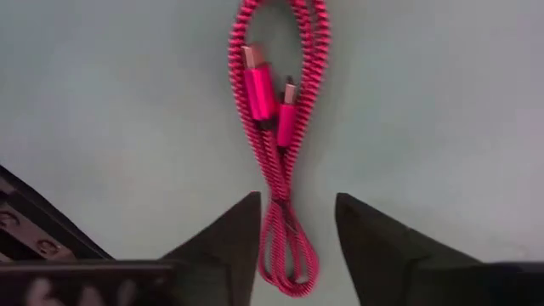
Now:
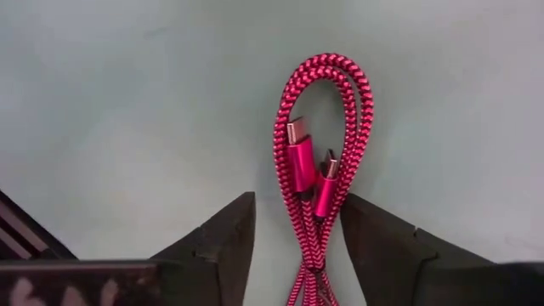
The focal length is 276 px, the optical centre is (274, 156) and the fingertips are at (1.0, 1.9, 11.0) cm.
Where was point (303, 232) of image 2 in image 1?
[266, 163]
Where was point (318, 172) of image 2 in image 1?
[277, 101]
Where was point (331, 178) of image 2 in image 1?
[289, 104]
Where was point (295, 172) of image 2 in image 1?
[252, 99]
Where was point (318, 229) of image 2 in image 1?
[281, 159]
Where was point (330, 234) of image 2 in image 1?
[294, 164]
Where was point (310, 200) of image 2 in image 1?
[270, 130]
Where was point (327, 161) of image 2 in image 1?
[285, 88]
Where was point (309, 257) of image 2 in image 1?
[275, 188]
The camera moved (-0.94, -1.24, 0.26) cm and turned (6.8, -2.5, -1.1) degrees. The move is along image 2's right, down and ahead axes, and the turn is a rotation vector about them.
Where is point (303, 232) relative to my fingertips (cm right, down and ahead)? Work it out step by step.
Same point in image 1: (266, 163)
Lens distortion: small
Corrected for the turn = (266, 163) rotated by (-6.8, 2.5, 1.1) degrees = (278, 196)
Shift in y = 196 - 232 = -36 px
Pixels from centre = 196 - 156 = 40 px
Depth = (focal length * move down - pixels from centre * move ahead) / shift = (276 * (-1.24) - 40 * 0.26) / (-36) = (-342.24 - 10.4) / (-36) = -352.64 / (-36) = 9.8 cm
Right of the camera = (x - centre x) * depth / focal length = (303 - 274) * 9.8 / 276 = 1.0 cm
Down from the camera = (y - centre y) * depth / focal length = (232 - 156) * 9.8 / 276 = 2.7 cm
Offset = (right, down, depth) - fingertips = (1.0, 2.7, 9.8) - (1.0, 1.9, 11.0) = (0.0, 0.8, -1.2) cm
Is that point where the fingertips would close? yes
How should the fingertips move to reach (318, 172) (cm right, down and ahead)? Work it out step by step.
Same point in image 1: (277, 101)
Lens distortion: small
Corrected for the turn = (277, 101) rotated by (-6.8, 2.5, 1.1) degrees = (290, 135)
Shift in y = 135 - 172 = -37 px
Pixels from centre = 135 - 156 = -21 px
Depth = (focal length * move down - pixels from centre * move ahead) / shift = (276 * (-1.24) - (-21) * 0.26) / (-37) = (-342.24 - (-5.46)) / (-37) = -336.78 / (-37) = 9.1 cm
Right of the camera = (x - centre x) * depth / focal length = (318 - 274) * 9.1 / 276 = 1.5 cm
Down from the camera = (y - centre y) * depth / focal length = (172 - 156) * 9.1 / 276 = 0.5 cm
Offset = (right, down, depth) - fingertips = (1.5, 0.5, 9.1) - (1.0, 1.9, 11.0) = (0.5, -1.4, -1.9) cm
Is that point where the fingertips would close? no
